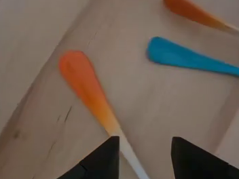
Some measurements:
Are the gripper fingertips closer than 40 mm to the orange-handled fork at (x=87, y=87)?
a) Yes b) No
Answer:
b)
